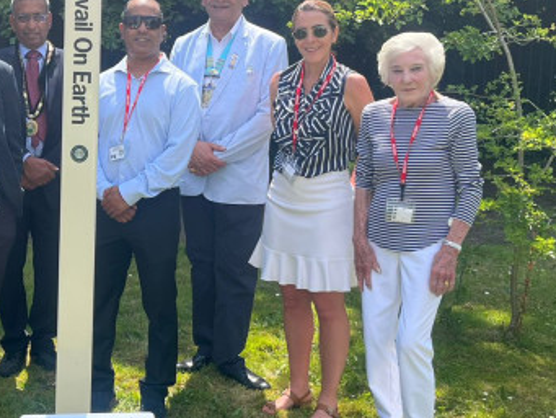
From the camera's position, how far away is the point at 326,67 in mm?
4386

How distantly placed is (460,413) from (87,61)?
2.90 metres

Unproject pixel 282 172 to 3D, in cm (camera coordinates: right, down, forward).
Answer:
(2, -17, 442)

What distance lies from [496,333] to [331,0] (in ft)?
7.89

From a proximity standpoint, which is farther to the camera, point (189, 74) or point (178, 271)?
point (178, 271)

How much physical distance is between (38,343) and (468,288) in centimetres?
367

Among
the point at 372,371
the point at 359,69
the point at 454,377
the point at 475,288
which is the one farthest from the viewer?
the point at 359,69

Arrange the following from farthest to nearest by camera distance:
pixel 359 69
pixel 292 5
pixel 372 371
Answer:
pixel 359 69, pixel 292 5, pixel 372 371

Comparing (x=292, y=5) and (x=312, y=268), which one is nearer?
(x=312, y=268)

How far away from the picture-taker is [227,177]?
4773 mm

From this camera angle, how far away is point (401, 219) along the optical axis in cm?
404

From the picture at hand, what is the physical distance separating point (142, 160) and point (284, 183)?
0.68 meters

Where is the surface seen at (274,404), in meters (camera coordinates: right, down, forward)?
(-0.03, 0.96, 4.70)

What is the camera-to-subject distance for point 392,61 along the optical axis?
4.04m

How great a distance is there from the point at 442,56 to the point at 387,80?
0.97ft

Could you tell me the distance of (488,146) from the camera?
5.88 m

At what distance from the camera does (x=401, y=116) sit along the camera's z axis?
4.10 meters

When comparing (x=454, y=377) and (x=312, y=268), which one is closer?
(x=312, y=268)

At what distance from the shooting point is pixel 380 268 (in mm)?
4172

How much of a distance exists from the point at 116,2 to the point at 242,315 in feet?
21.0

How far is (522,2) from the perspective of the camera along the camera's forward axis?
1461 cm

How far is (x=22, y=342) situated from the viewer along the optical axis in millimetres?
5130

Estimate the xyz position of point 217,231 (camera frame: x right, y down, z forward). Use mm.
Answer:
(-318, 115, 4880)
